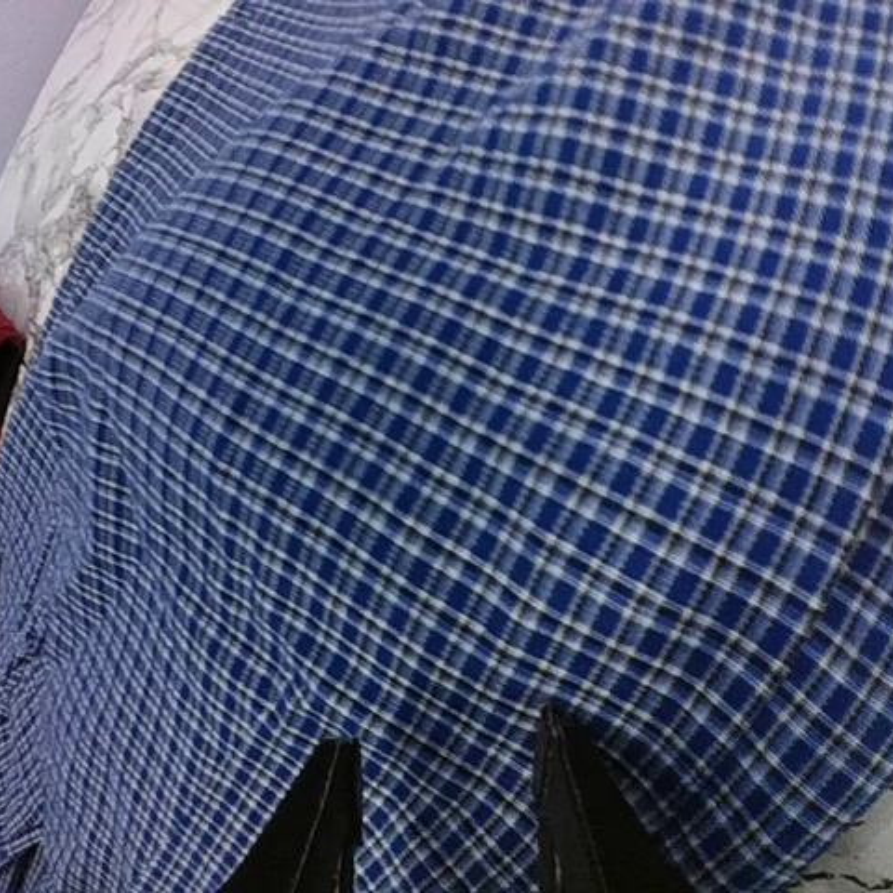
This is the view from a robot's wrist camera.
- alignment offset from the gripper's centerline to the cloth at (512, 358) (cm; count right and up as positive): (1.2, 5.6)
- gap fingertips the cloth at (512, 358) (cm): 6.6
